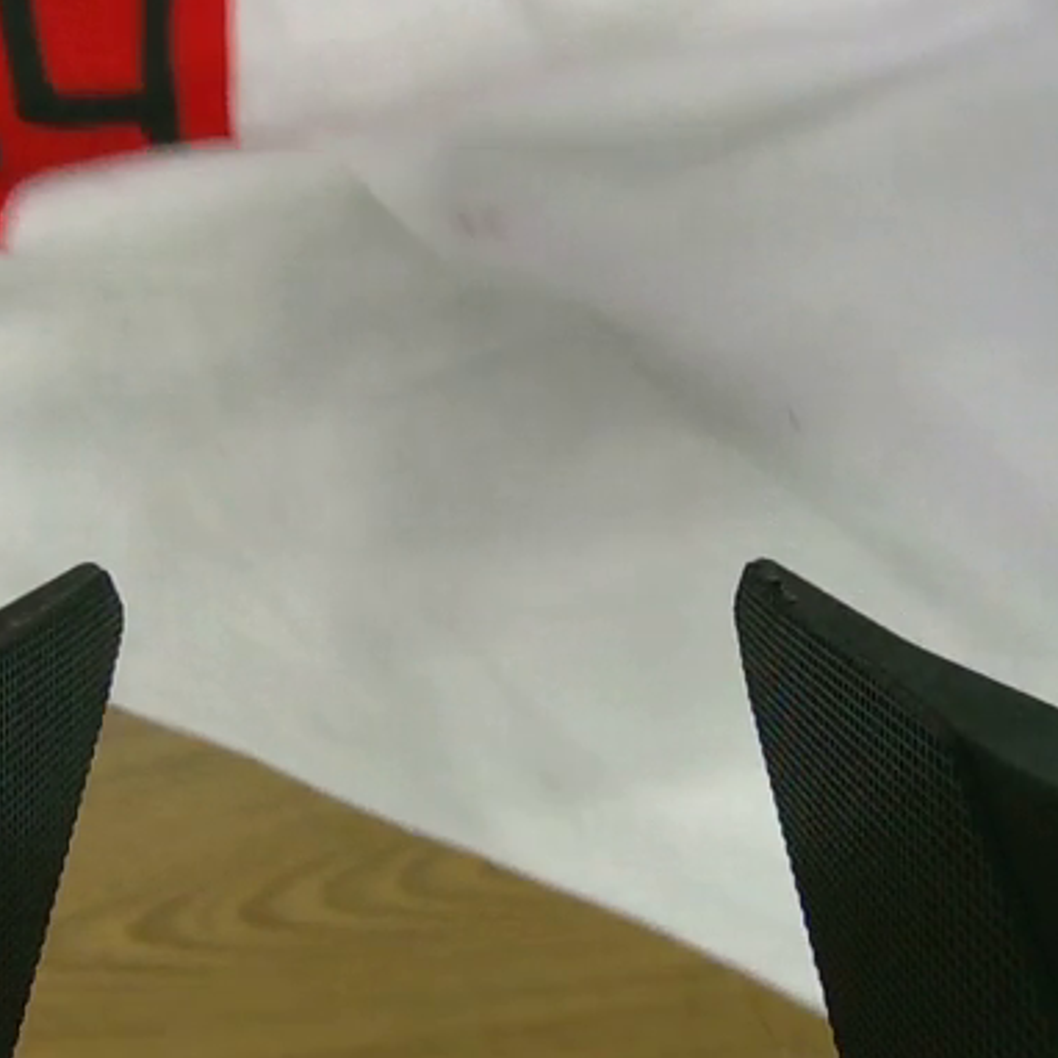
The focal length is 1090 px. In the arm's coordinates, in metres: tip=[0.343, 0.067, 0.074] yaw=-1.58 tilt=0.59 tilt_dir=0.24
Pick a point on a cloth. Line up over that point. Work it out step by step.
Cloth: pixel (713, 173)
Spot straight below the gripper: (481, 453)
Offset right in the image ≈ 0.040 m
Offset up in the image ≈ 0.051 m
Image right, in the arm's axes = (cos(yaw), sin(yaw)) = (cos(-1.58), sin(-1.58)) = (-0.009, -1.000)
Image up, in the arm's axes = (-sin(yaw), cos(yaw)) = (1.000, -0.009)
Move = offset right × image right + offset up × image up = 0.040 × (-0.009, -1.000) + 0.051 × (1.000, -0.009) = (0.051, -0.040) m
Goal = tip + move = (0.343, 0.067) + (0.051, -0.040) = (0.394, 0.027) m
Length of the move = √(0.051² + (-0.040)²) = 0.065 m
Lined up before the move (within 0.02 m)? 0.065 ≥ 0.02, so no
